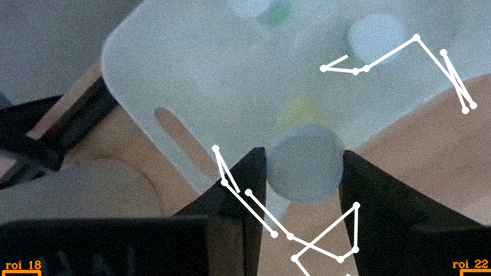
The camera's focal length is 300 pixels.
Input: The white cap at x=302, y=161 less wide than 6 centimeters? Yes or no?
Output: Yes.
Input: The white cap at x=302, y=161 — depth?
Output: Around 9.3 centimeters.
